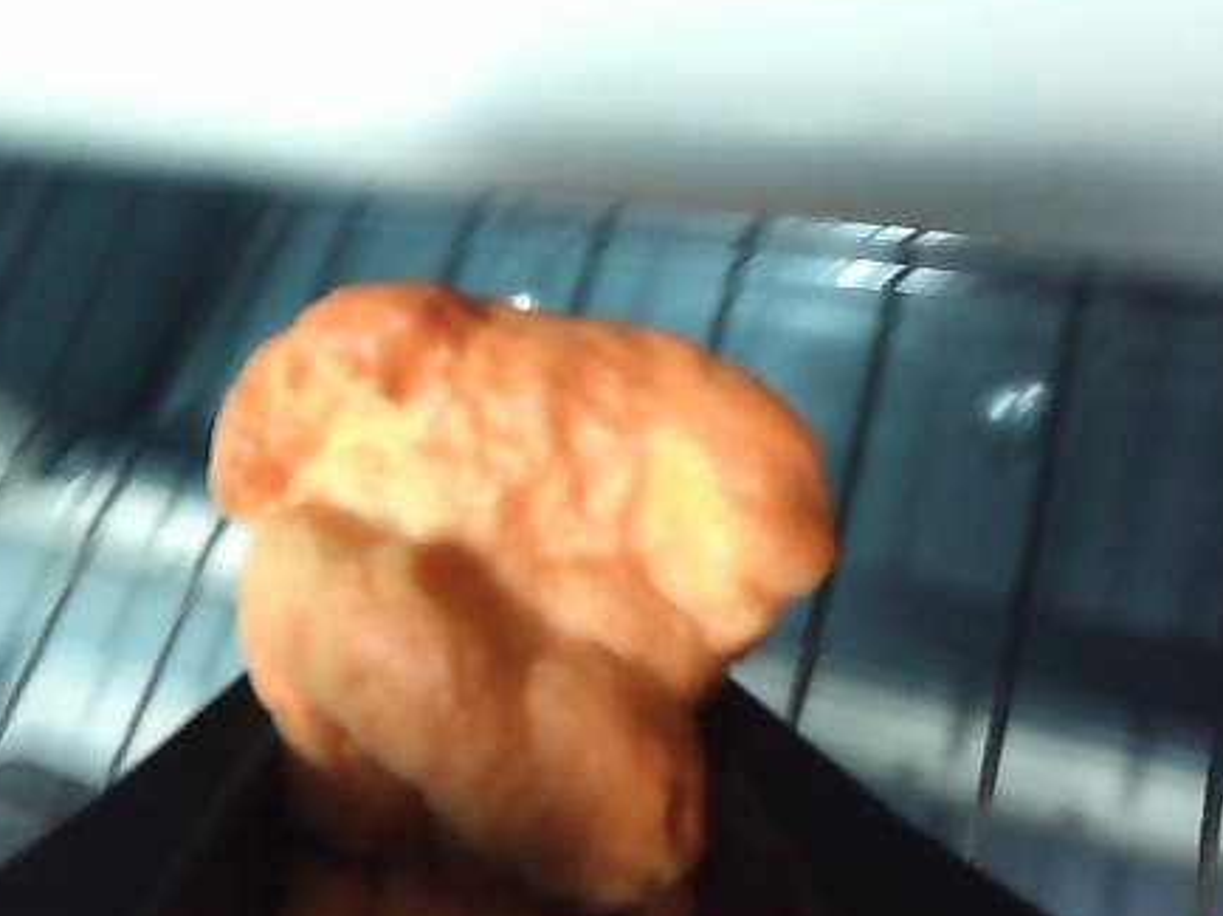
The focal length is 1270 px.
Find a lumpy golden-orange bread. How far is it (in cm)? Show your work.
Location: (629, 486)
Opposite edges: (263, 347), (818, 576)
Apparent size = sqrt((818 - 263)**2 + (576 - 347)**2) = 600 px
Actual size ~ 4.6 cm
Distance = focal length * actual size / apparent size = 1270 * 4.6 / 600 = 9.7 cm
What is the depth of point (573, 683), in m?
0.088
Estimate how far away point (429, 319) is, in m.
0.097
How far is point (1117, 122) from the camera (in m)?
0.076
